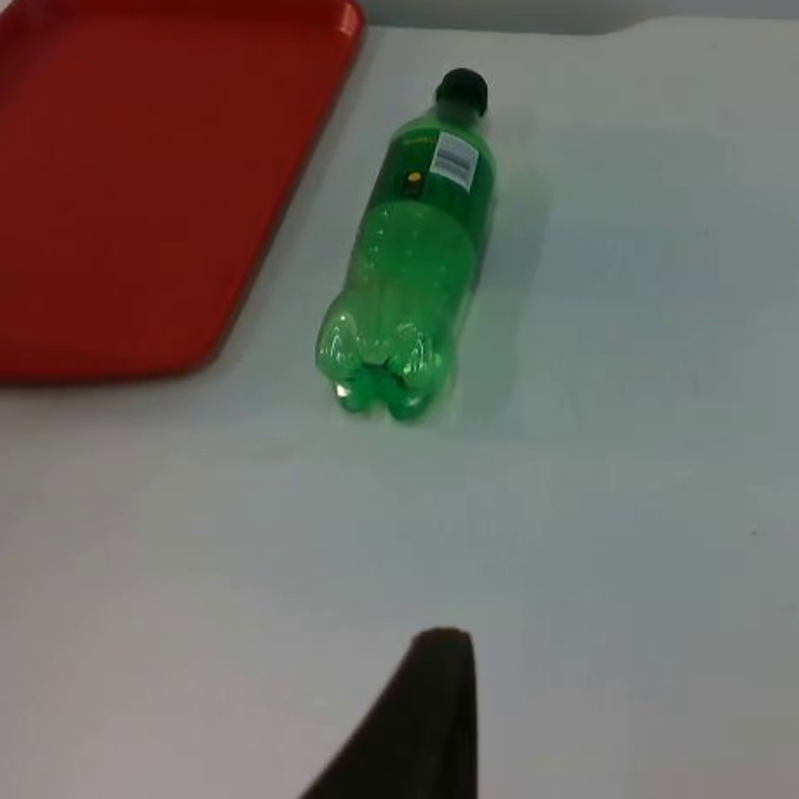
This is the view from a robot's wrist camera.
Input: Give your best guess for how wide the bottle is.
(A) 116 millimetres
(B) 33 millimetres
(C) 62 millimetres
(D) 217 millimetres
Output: C
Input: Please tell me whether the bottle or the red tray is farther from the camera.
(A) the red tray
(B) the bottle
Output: A
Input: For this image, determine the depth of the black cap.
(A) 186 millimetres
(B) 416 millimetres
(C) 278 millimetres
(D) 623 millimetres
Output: D
